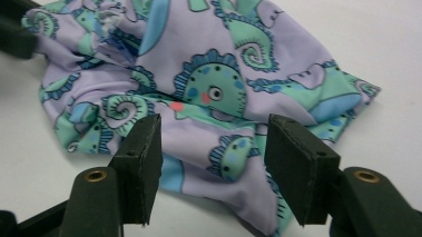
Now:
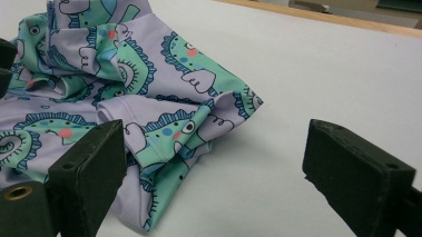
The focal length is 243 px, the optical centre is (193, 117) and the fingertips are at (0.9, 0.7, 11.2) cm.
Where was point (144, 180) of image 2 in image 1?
[269, 177]
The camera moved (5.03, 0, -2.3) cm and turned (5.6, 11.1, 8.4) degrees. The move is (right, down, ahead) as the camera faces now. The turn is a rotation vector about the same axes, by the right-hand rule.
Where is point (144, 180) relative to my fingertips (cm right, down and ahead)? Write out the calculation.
Same point in image 1: (269, 177)
Lens distortion: small
With the camera's turn undone = (269, 177) rotated by (-5.6, -11.1, -8.4) degrees = (231, 191)
Disparity in x = 231 - 144 = 87 px
Pixels from centre = 231 - 193 = 38 px
Depth = (focal length * move right - pixels from centre * move ahead) / disparity = (243 * 5.03 - 38 * (-2.3)) / 87 = (1222.29 - (-87.4)) / 87 = 1309.69 / 87 = 15.1 cm
Right of the camera = (x - centre x) * depth / focal length = (144 - 193) * 15.1 / 243 = -3.0 cm
Down from the camera = (y - centre y) * depth / focal length = (180 - 117) * 15.1 / 243 = 3.9 cm
Offset = (right, down, depth) - fingertips = (-3.0, 3.9, 15.1) - (0.9, 0.7, 11.2) = (-3.9, 3.2, 3.9) cm
Between the fingers? no
